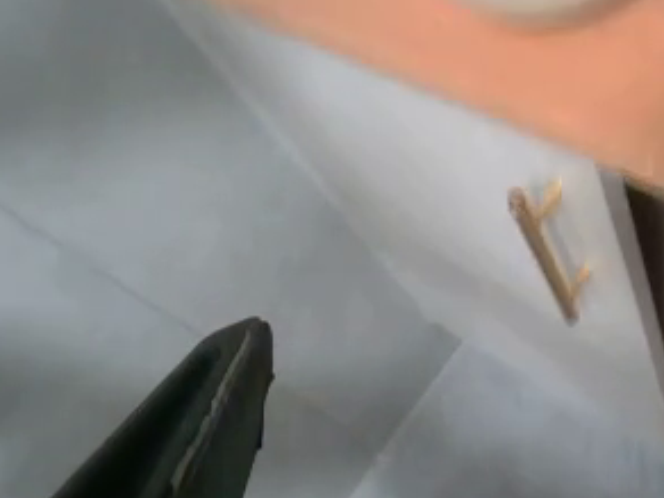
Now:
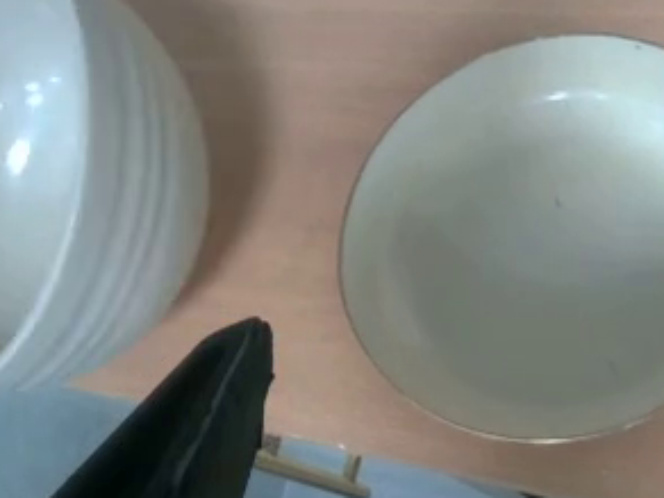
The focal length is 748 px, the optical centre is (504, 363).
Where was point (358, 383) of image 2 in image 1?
out of view
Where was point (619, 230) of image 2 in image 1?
out of view
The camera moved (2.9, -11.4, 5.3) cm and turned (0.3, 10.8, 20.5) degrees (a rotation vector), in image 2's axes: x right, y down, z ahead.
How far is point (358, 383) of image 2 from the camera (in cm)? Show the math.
Match in image 1: out of view, so can't triangulate
Estimated depth: about 28.7 cm
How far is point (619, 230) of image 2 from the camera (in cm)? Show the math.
Match in image 1: out of view, so can't triangulate
Estimated depth: about 28.0 cm
